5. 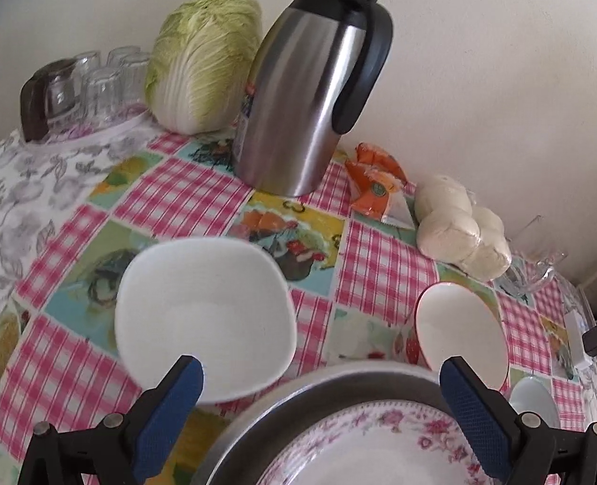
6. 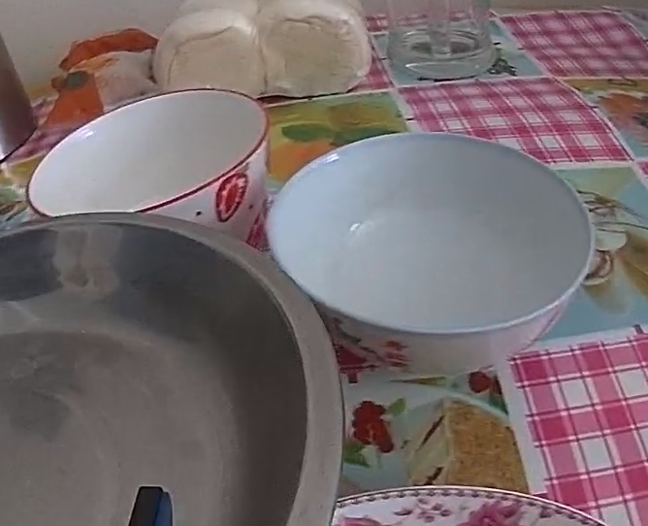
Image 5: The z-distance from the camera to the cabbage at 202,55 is 27.1 cm.
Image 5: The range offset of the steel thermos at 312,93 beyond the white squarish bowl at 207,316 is 4.3 cm.
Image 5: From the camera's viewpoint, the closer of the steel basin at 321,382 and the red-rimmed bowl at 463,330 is the steel basin.
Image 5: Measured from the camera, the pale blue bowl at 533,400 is 19.5 cm away.
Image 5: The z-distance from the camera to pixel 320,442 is 13.8 cm.
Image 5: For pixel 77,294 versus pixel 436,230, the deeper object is pixel 436,230.
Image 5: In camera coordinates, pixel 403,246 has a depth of 34.6 cm.
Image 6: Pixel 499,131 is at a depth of 34.0 cm.
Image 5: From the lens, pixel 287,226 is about 31.4 cm away.
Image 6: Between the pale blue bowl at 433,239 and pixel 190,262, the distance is 10.2 cm.
